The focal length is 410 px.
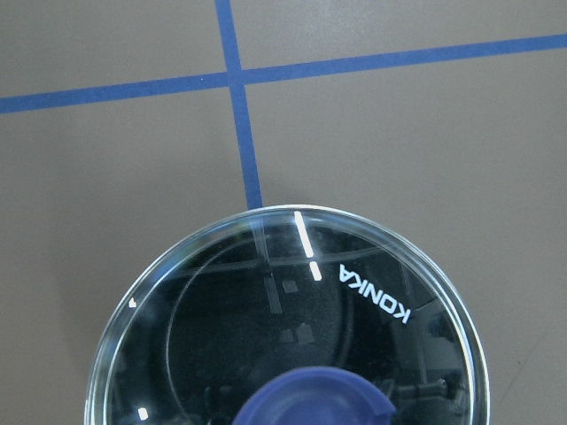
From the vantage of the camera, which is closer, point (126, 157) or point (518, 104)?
point (126, 157)

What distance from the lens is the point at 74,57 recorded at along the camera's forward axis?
10.58 inches

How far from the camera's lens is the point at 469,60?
0.965 feet

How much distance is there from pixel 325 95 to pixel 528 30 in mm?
160

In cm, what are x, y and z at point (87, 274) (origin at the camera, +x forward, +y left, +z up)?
(26.5, 12.6, -3.9)

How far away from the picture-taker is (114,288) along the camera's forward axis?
0.266m

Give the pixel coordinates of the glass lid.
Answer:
[221, 310]

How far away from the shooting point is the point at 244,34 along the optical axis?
280 millimetres

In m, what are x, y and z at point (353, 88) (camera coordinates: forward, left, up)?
(0.285, -0.048, 0.087)

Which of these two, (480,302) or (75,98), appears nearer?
(75,98)

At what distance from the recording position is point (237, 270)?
0.237 m

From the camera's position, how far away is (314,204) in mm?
280

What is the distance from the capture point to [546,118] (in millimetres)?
298

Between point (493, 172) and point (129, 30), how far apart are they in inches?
10.59

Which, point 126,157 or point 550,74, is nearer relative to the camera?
point 126,157

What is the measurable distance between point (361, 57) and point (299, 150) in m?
0.080

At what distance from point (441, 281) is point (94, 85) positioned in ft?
0.812

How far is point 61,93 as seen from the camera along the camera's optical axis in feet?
0.876
